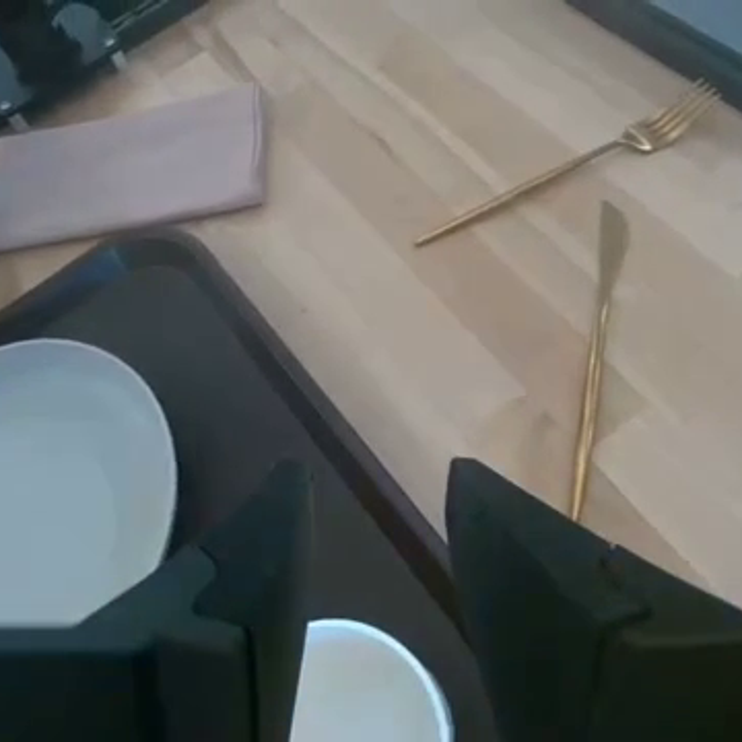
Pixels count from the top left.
horizontal and vertical fingertip correction for the gold fork at (648, 137) (cm; use signs: + is right and up):
(+20.7, +4.7)
measured fingertip distance to the gold knife at (596, 351) (cm):
32.2
the mug at (359, 691) depth (cm):
27.0
the gold fork at (648, 137) ahead of fingertips along the approach axis (cm):
38.3
